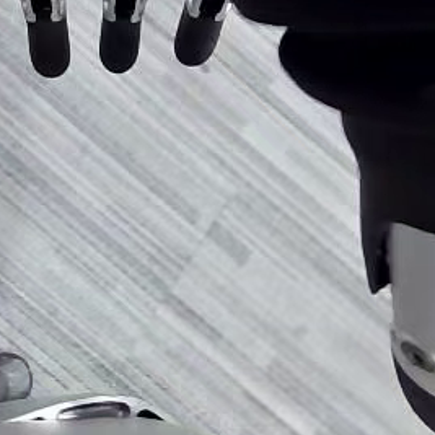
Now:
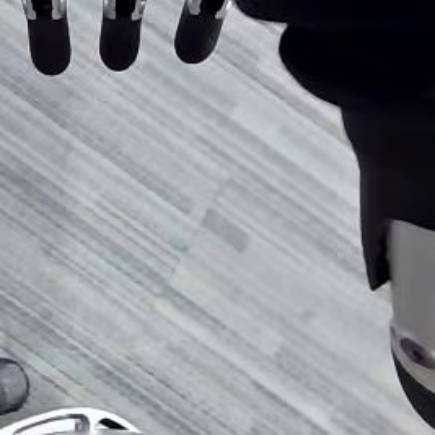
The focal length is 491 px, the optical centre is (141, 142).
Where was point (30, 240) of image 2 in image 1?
[41, 237]
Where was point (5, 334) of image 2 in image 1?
[12, 327]
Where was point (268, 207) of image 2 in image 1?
[269, 224]
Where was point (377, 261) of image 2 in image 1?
on the gripper
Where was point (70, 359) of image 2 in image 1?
[73, 356]
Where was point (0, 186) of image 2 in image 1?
[17, 182]
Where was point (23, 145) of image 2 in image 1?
[41, 144]
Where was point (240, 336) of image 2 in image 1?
[235, 346]
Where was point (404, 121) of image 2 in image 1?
on the gripper
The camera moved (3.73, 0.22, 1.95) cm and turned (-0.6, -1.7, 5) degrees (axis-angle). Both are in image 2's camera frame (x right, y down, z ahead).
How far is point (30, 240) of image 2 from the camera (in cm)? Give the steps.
Same point in image 1: (41, 237)
Lens distortion: small
Corrected for the turn = (41, 237) rotated by (0.6, 1.7, -5) degrees = (65, 239)
Disparity in x = 65 - 30 = 35 px
Pixels from centre = 65 - 141 = -76 px
Depth = (focal length * move right - pixels from centre * move ahead) / disparity = (491 * 3.73 - (-76) * 1.95) / 35 = (1831.43 - (-148.2)) / 35 = 1979.63 / 35 = 56.6 cm
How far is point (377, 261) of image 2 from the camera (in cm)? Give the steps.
Same point in image 1: it moves with the camera, so can't triangulate
Estimated depth ≈ 8.2 cm
